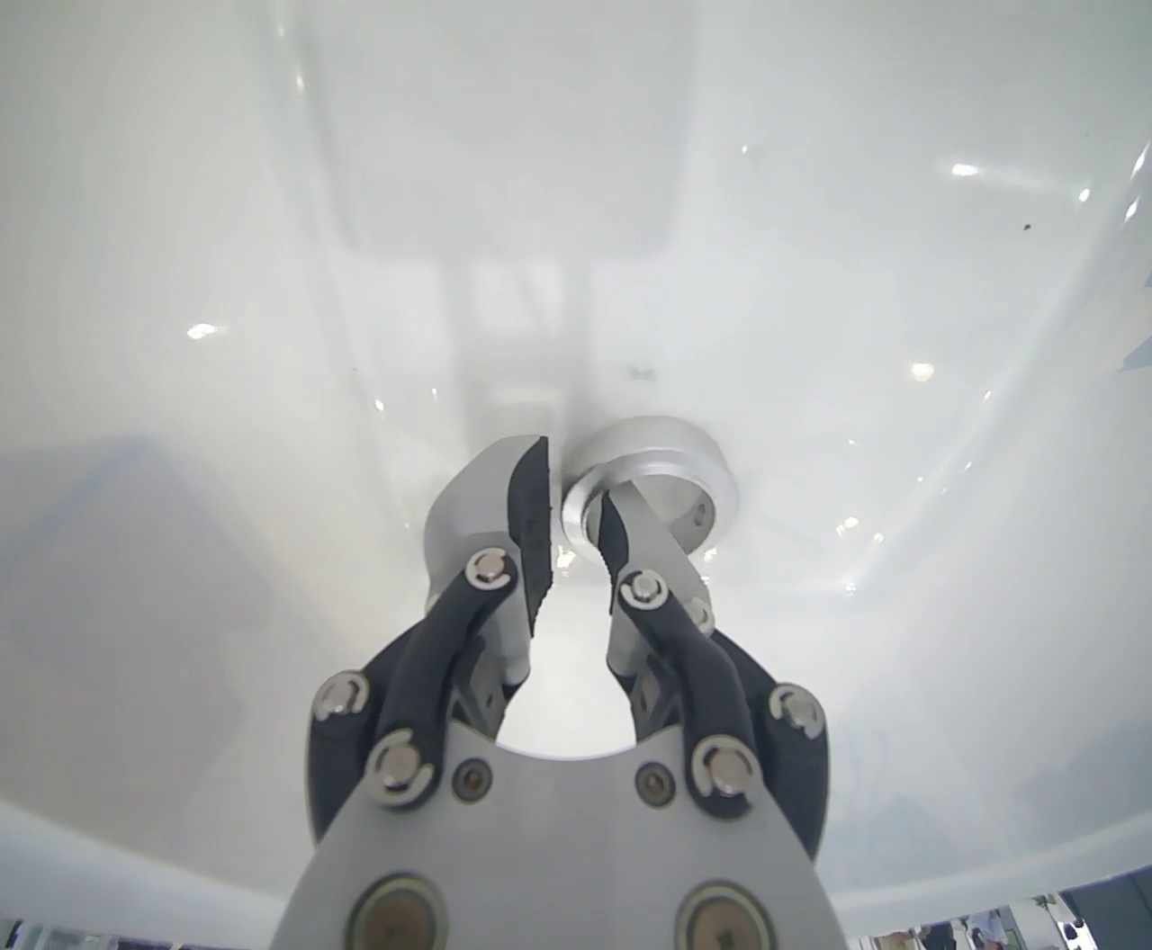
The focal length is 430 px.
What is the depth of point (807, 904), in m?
0.047
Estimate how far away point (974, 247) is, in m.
0.082
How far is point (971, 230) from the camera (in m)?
0.080
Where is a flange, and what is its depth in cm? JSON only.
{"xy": [678, 466], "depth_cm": 11.1}
